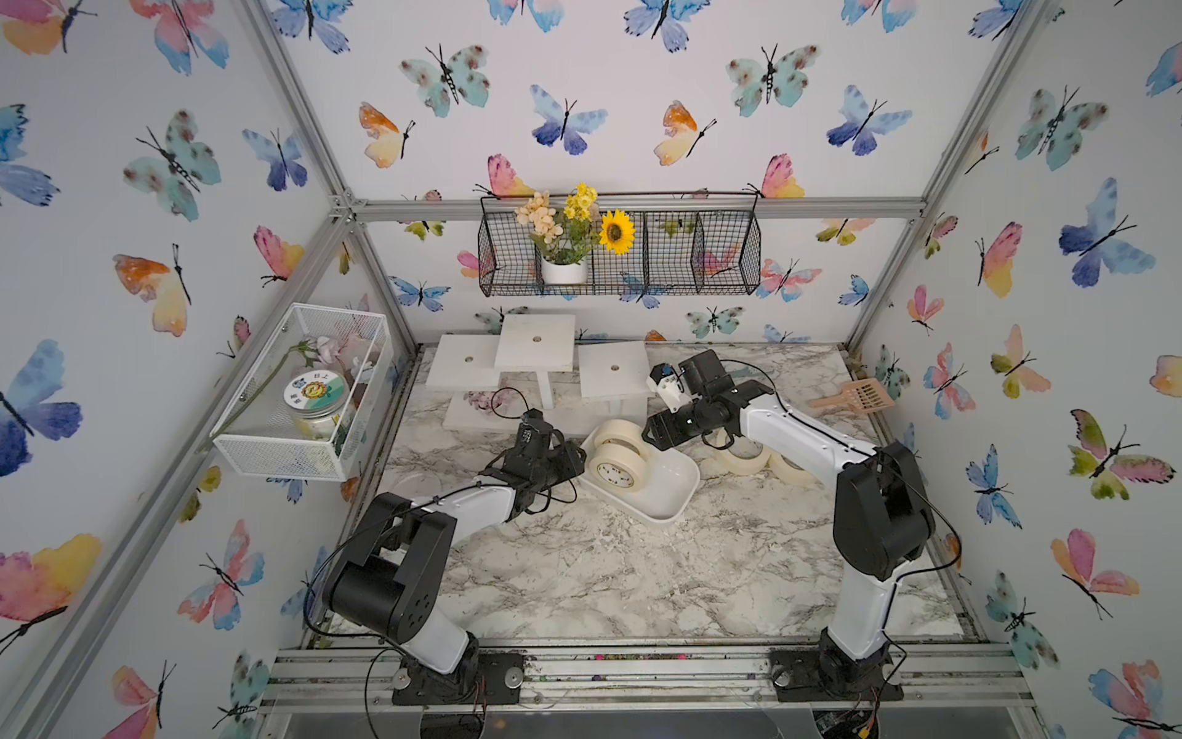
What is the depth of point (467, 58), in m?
0.77
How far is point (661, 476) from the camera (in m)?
0.98
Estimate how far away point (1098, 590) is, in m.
0.63
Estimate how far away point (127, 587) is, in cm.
48.7
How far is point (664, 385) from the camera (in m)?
0.85
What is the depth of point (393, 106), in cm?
82.5
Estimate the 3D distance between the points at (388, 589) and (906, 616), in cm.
84.6
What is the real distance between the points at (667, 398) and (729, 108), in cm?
53.4
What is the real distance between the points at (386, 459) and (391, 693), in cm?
46.2
